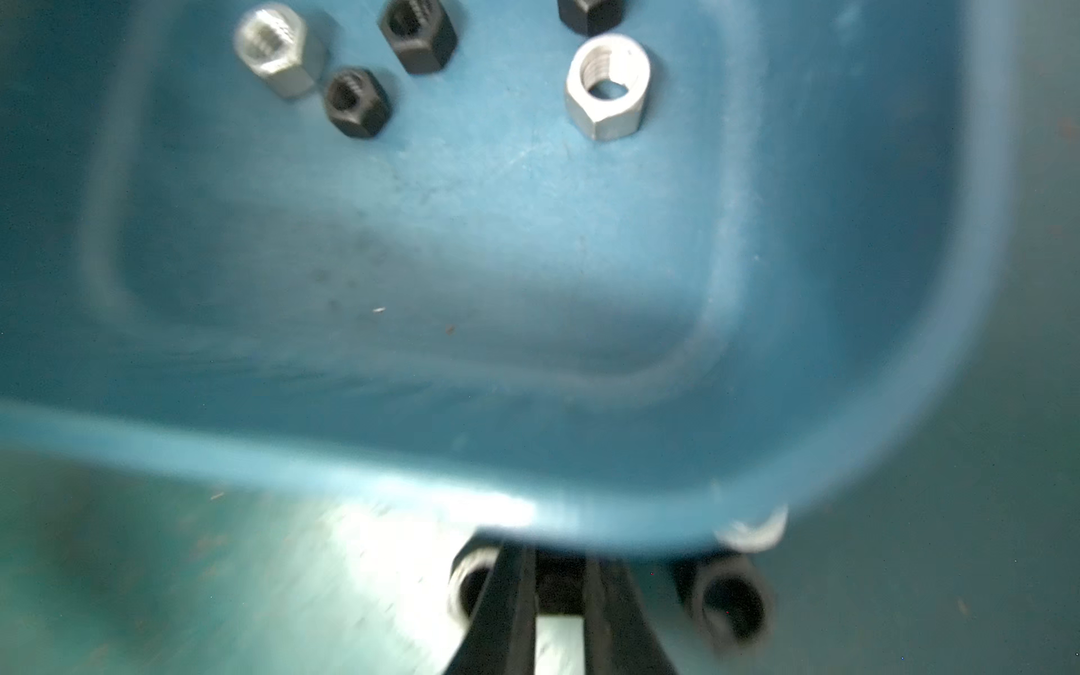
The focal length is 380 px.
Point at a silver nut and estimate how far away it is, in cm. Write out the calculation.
Pixel: (609, 59)
Edge pixels: (567, 78), (645, 95)
Span in the image = sqrt((645 - 567)^2 + (95 - 78)^2) = 80 px
Physical span: about 2.4 cm
Depth = focal length * physical span / span in the image = 380 * 2.4 / 80 = 11.4 cm
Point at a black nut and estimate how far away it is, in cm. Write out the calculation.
Pixel: (354, 102)
Edge pixels: (335, 125), (378, 82)
Span in the image = sqrt((378 - 335)^2 + (125 - 82)^2) = 61 px
Physical span: about 1.9 cm
Depth = focal length * physical span / span in the image = 380 * 1.9 / 61 = 11.8 cm
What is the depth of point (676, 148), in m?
0.122
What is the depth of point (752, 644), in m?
0.099
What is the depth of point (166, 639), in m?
0.121
